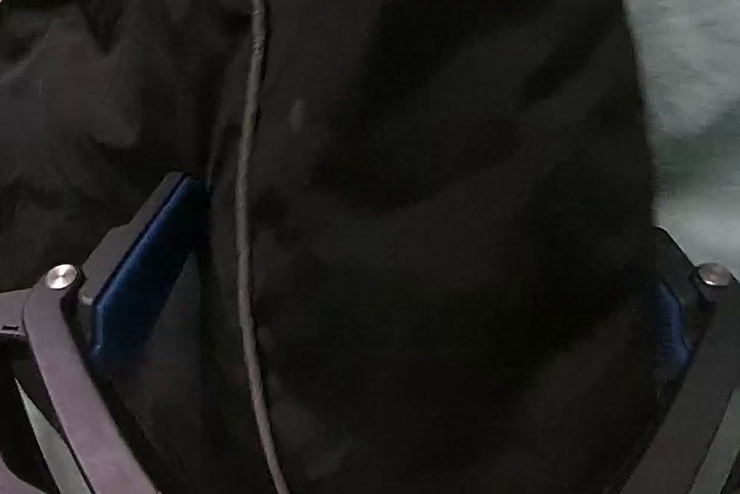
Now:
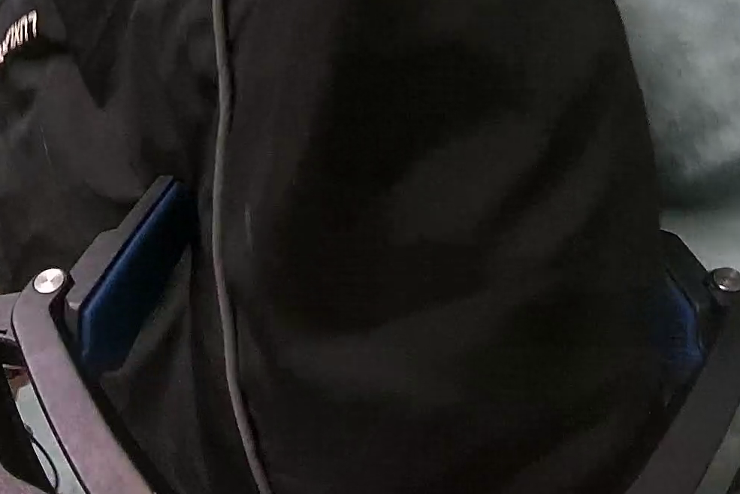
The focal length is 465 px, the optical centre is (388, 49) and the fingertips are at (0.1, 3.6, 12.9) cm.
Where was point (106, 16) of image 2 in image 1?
out of view
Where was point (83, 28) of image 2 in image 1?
out of view
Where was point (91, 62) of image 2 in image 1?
[99, 8]
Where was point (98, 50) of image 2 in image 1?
out of view
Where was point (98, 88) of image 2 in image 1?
[104, 34]
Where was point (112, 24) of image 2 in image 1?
out of view
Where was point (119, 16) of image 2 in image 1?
out of view
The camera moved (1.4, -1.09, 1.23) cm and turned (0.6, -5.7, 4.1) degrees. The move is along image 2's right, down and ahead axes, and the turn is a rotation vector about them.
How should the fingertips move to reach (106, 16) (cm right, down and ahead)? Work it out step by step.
Same point in image 1: out of view, so can't triangulate
Estimated depth ≈ 13.4 cm
Right of the camera ≈ -9.4 cm
Down from the camera ≈ -1.1 cm
Offset = (right, down, depth) − fingertips = (-9.4, -1.1, 13.4) − (0.1, 3.6, 12.9) = (-9.5, -4.7, 0.5) cm
Between the fingers? no
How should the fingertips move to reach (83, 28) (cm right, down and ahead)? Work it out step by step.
Same point in image 1: out of view, so can't triangulate
Estimated depth ≈ 13.4 cm
Right of the camera ≈ -10.5 cm
Down from the camera ≈ -0.7 cm
Offset = (right, down, depth) − fingertips = (-10.5, -0.7, 13.4) − (0.1, 3.6, 12.9) = (-10.6, -4.3, 0.5) cm
Between the fingers? no
